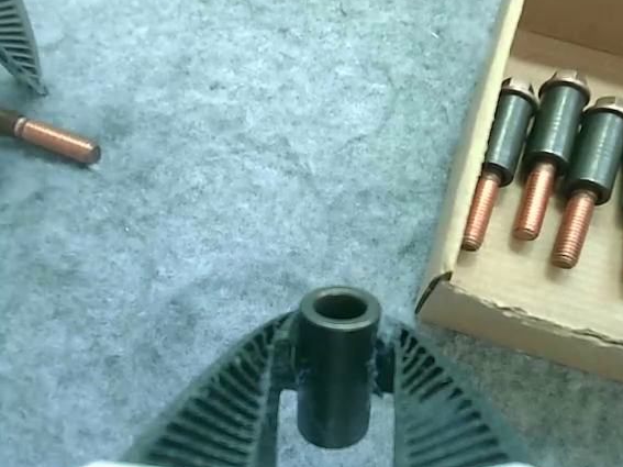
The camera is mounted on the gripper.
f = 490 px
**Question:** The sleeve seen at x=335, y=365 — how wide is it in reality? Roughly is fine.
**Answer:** 0.02 m

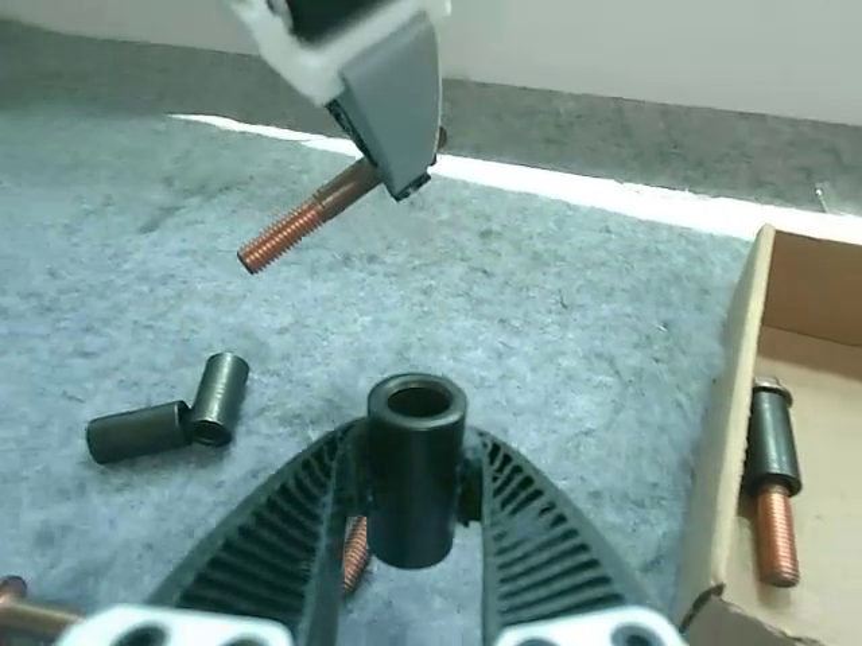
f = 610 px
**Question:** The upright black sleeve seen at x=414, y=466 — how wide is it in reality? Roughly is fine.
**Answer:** 0.02 m

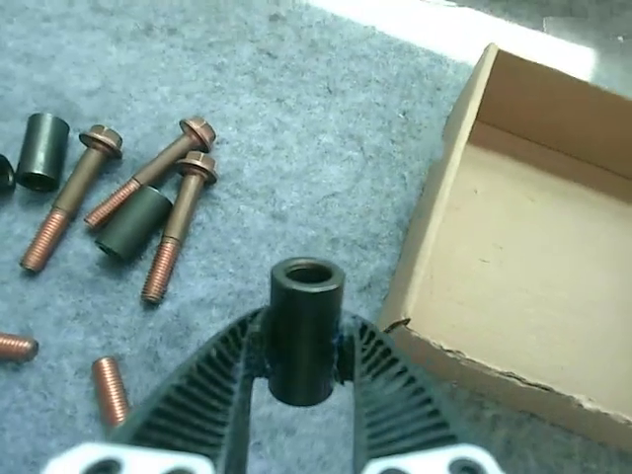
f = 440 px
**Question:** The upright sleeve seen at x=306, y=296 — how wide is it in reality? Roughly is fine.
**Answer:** 0.02 m

